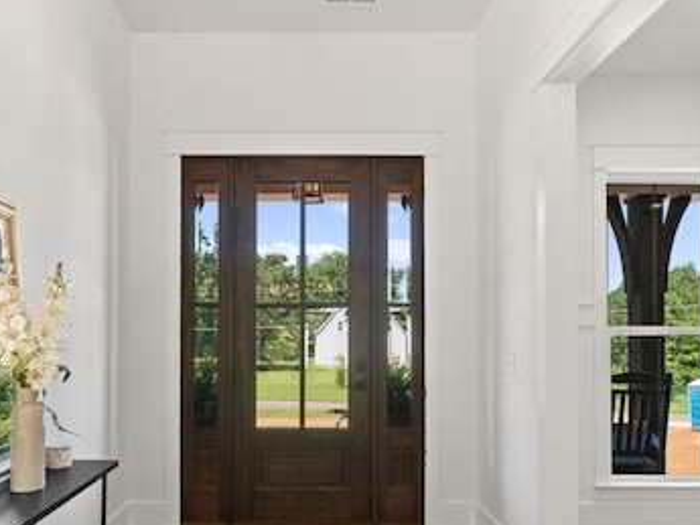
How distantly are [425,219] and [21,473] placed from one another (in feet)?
9.64

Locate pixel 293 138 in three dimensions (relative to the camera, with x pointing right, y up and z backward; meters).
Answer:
(-0.37, 0.76, -4.43)

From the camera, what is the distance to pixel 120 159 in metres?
4.13

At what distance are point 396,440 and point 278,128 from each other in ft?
6.92

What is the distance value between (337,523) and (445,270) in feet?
5.74

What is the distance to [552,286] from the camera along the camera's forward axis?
3169 millimetres

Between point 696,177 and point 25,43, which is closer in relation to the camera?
point 25,43

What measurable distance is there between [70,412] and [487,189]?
264 cm

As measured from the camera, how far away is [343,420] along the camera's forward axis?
4.36 meters

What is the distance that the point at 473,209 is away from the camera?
14.6ft

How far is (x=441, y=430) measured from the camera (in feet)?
14.1

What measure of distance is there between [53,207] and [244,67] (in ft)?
5.97

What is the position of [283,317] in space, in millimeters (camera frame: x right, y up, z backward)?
(-433, -356, -4378)

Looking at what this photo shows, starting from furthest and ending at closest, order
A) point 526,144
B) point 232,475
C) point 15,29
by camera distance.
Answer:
1. point 232,475
2. point 526,144
3. point 15,29

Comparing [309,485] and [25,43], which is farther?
[309,485]

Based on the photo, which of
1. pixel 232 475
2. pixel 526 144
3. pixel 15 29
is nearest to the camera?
pixel 15 29

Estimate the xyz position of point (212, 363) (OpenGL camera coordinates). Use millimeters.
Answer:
(-884, -651, -4318)

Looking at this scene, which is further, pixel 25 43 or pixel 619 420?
pixel 619 420

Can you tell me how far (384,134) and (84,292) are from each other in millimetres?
2093

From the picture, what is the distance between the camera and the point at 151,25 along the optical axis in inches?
171

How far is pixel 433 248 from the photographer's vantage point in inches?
174

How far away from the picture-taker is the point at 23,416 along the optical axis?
2.15 m

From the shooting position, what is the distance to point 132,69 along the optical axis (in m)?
4.43
